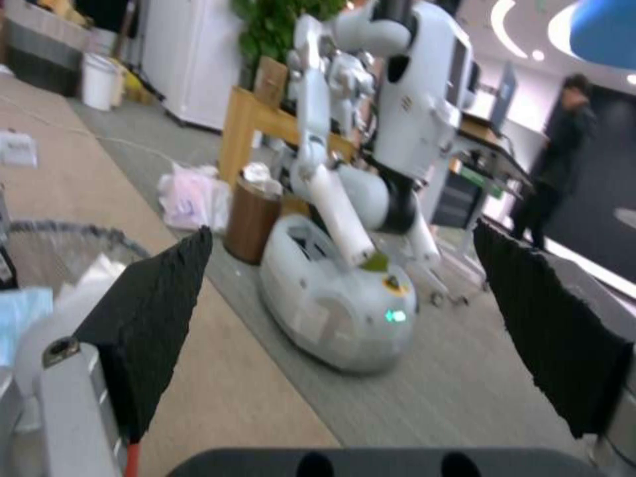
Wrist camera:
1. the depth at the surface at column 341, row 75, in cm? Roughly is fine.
212 cm, roughly.
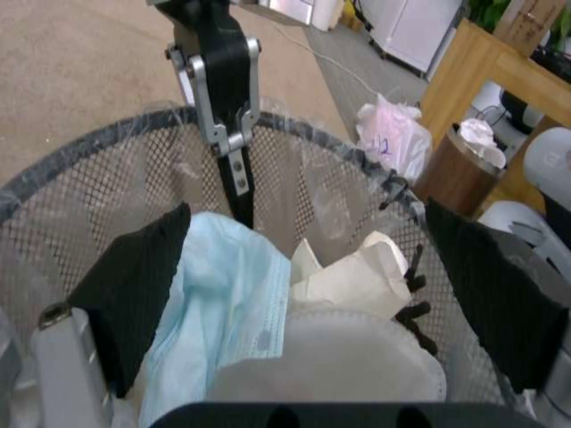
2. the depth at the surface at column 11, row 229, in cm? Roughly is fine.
13 cm, roughly.
